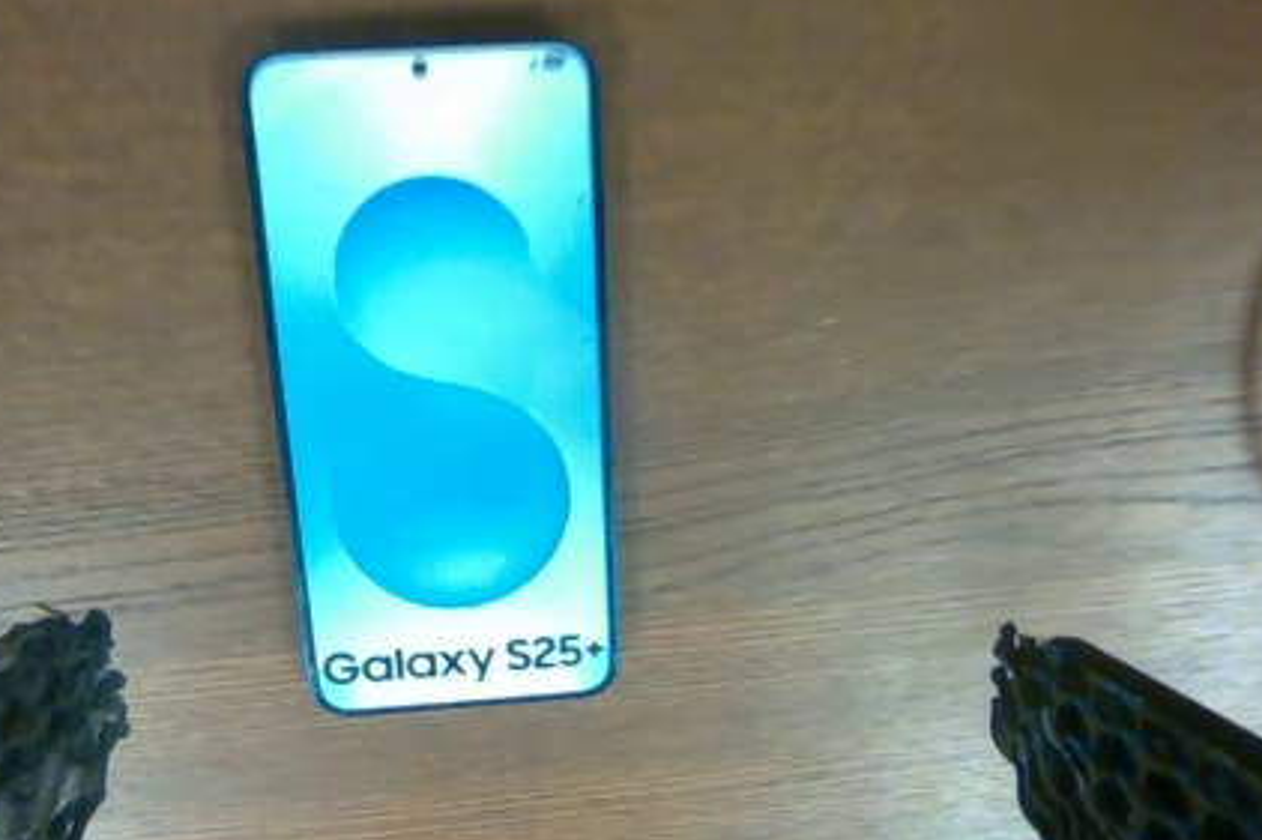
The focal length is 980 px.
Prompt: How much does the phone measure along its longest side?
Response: Roughly 156 millimeters.

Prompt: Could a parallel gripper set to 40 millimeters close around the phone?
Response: No.

